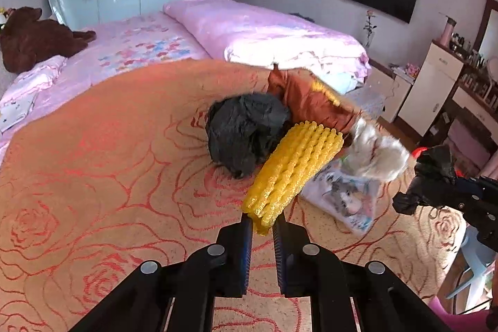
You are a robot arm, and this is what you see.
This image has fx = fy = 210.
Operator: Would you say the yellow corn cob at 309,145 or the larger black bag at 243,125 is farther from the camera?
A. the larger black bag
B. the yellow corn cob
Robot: A
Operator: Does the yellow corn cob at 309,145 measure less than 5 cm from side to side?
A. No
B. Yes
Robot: B
